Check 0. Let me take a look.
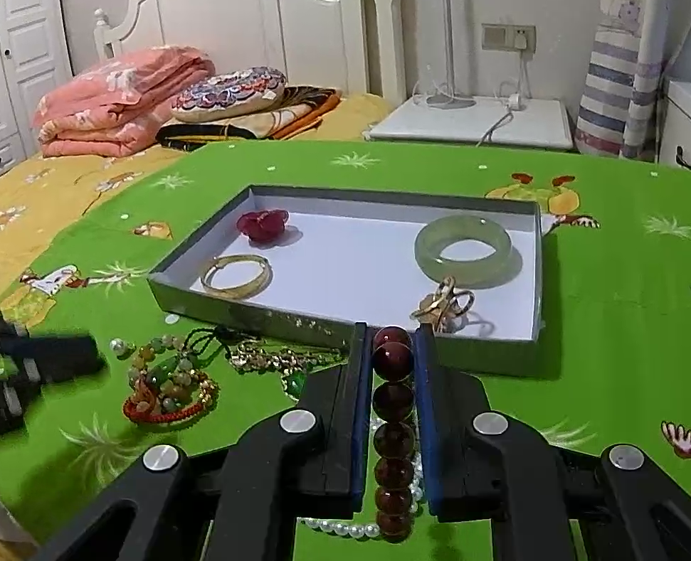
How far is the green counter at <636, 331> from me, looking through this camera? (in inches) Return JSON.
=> {"estimate_in": 10.0}
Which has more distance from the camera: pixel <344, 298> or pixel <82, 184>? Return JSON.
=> {"estimate": "pixel <82, 184>"}
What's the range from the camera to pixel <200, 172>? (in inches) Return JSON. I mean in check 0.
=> {"estimate_in": 23.3}
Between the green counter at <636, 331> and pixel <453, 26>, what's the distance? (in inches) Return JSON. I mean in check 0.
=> {"estimate_in": 50.1}
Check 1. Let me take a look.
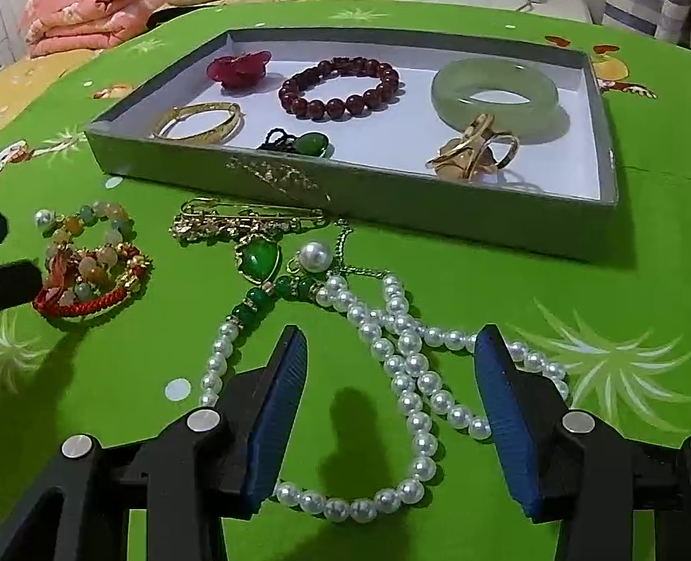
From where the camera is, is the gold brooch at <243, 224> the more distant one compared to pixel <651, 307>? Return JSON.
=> {"estimate": true}
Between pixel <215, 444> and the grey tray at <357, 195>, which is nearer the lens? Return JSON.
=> {"estimate": "pixel <215, 444>"}
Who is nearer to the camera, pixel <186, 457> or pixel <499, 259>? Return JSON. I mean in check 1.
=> {"estimate": "pixel <186, 457>"}
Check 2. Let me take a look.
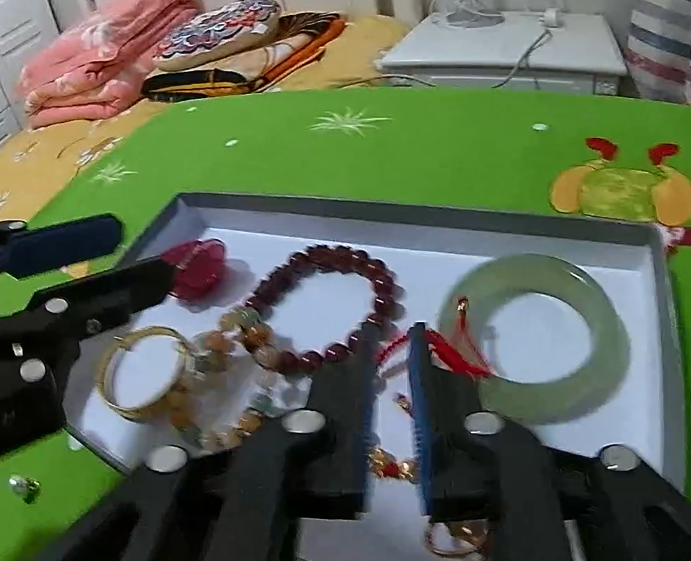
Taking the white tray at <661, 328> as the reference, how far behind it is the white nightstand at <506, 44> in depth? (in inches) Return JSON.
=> {"estimate_in": 25.7}
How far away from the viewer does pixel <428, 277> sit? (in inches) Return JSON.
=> {"estimate_in": 8.7}
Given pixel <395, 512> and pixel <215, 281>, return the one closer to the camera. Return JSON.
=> {"estimate": "pixel <395, 512>"}
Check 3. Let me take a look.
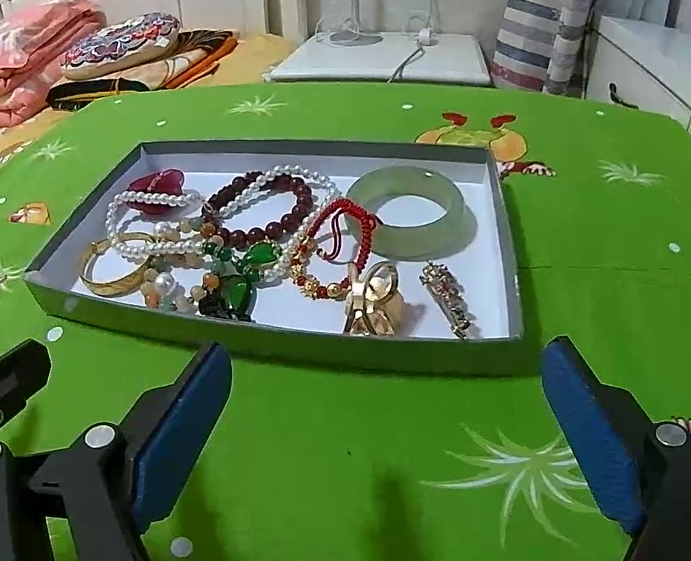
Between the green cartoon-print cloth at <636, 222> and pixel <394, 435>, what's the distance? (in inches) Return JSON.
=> {"estimate_in": 9.3}
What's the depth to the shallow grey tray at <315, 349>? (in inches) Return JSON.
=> {"estimate_in": 7.9}
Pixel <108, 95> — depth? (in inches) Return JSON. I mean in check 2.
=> {"estimate_in": 43.5}
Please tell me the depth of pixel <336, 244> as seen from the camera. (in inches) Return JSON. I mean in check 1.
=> {"estimate_in": 7.3}
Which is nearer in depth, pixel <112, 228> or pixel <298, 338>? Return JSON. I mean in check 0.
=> {"estimate": "pixel <298, 338>"}
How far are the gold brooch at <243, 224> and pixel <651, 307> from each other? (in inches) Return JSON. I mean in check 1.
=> {"estimate_in": 7.1}
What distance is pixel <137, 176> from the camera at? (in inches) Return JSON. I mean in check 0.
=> {"estimate_in": 43.4}
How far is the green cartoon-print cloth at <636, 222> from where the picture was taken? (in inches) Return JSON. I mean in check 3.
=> {"estimate_in": 10.7}
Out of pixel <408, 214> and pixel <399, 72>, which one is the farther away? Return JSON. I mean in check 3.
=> {"estimate": "pixel <399, 72>"}
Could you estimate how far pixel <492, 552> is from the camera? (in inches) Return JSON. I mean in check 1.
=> {"estimate_in": 4.0}
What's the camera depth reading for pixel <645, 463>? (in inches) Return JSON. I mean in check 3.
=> {"estimate_in": 2.5}
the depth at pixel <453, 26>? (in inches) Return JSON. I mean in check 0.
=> {"estimate_in": 47.1}
